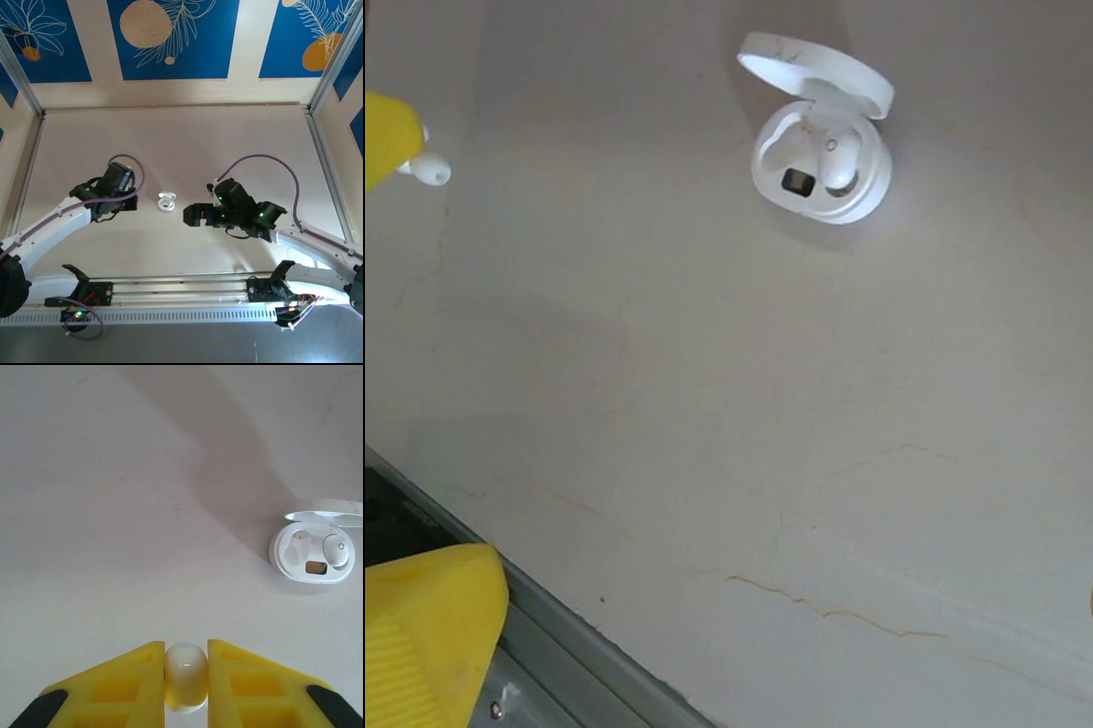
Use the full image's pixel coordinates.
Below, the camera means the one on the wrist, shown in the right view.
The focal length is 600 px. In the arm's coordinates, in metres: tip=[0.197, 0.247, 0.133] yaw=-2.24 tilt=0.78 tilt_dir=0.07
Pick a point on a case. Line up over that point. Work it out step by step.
Case: pixel (824, 151)
Where the gripper would land: (1002, 493)
Error right in the image ~ -0.054 m
Error up in the image ~ 0.120 m
Image right, in the arm's axes = (cos(yaw), sin(yaw)) = (cos(-2.24), sin(-2.24)) = (-0.620, -0.784)
Image up, in the arm's axes = (-sin(yaw), cos(yaw)) = (0.784, -0.620)
Move = error right * image right + error up * image up = -0.054 * (-0.620, -0.784) + 0.120 * (0.784, -0.620) = (0.128, -0.032) m
Target = tip + move = (0.197, 0.247) + (0.128, -0.032) = (0.325, 0.215) m
Length of the move = sqrt(0.128**2 + (-0.032)**2) = 0.132 m
Lined up to begin with (within 0.02 m)? 0.132 >= 0.02, so no
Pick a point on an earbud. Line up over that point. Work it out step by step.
Earbud: pixel (426, 170)
Where the gripper would land: (1002, 493)
Error right in the image ~ -0.224 m
Error up in the image ~ 0.131 m
Image right, in the arm's axes = (cos(yaw), sin(yaw)) = (cos(-2.24), sin(-2.24)) = (-0.620, -0.784)
Image up, in the arm's axes = (-sin(yaw), cos(yaw)) = (0.784, -0.620)
Move = error right * image right + error up * image up = -0.224 * (-0.620, -0.784) + 0.131 * (0.784, -0.620) = (0.242, 0.094) m
Target = tip + move = (0.197, 0.247) + (0.242, 0.094) = (0.439, 0.341) m
Length of the move = sqrt(0.242**2 + 0.094**2) = 0.260 m
Lined up to begin with (within 0.02 m)? 0.260 >= 0.02, so no
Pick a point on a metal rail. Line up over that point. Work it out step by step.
Metal rail: pixel (537, 666)
Where the gripper would land: (1002, 493)
Error right in the image ~ -0.256 m
Error up in the image ~ -0.117 m
Image right, in the arm's axes = (cos(yaw), sin(yaw)) = (cos(-2.24), sin(-2.24)) = (-0.620, -0.784)
Image up, in the arm's axes = (-sin(yaw), cos(yaw)) = (0.784, -0.620)
Move = error right * image right + error up * image up = -0.256 * (-0.620, -0.784) + (-0.117) * (0.784, -0.620) = (0.067, 0.273) m
Target = tip + move = (0.197, 0.247) + (0.067, 0.273) = (0.264, 0.520) m
Length of the move = sqrt(0.067**2 + 0.273**2) = 0.281 m
Lined up to begin with (within 0.02 m)? 0.281 >= 0.02, so no
